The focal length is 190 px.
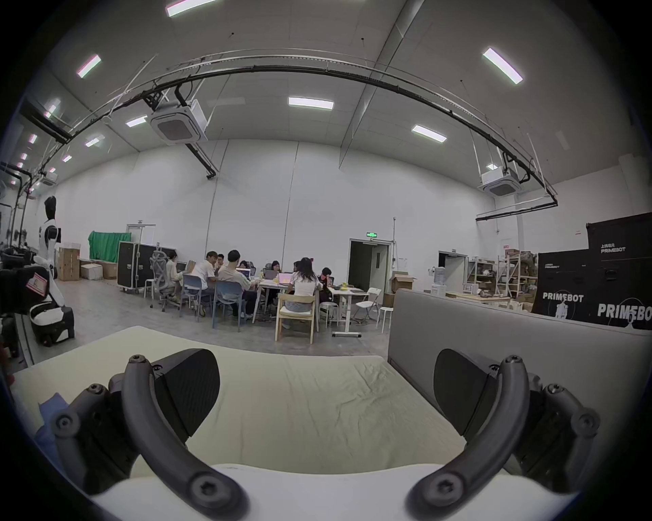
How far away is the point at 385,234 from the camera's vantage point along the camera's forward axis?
6513 mm

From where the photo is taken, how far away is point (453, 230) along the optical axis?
23.275 feet

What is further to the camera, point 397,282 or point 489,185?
point 397,282

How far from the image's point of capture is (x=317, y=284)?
309.4 cm

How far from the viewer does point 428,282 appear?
6787mm

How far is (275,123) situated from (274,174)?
1.764m

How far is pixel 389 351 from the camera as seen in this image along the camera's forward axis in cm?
118.9

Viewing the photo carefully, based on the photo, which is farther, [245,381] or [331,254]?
[331,254]

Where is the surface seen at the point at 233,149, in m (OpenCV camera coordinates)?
(-3.337, -4.046, 5.746)

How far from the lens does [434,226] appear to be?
6.908 meters

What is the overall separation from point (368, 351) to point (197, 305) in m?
3.091

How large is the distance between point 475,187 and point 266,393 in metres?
11.048

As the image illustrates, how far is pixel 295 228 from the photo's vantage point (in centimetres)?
602.6

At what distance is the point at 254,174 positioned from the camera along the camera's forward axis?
5.860 m

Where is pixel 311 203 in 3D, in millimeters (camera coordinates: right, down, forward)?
(-450, -1864, 6133)

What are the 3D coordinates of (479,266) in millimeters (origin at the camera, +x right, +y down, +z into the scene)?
(7064, 259, 7097)

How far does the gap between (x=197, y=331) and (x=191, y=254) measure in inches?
162.52

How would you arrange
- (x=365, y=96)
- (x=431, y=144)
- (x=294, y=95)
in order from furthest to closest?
(x=431, y=144) → (x=294, y=95) → (x=365, y=96)

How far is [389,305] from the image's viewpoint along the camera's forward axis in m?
5.755

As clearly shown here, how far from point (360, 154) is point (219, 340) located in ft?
23.500

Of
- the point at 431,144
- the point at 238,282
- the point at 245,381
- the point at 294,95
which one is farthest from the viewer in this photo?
the point at 431,144

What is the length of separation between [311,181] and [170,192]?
5.281 m
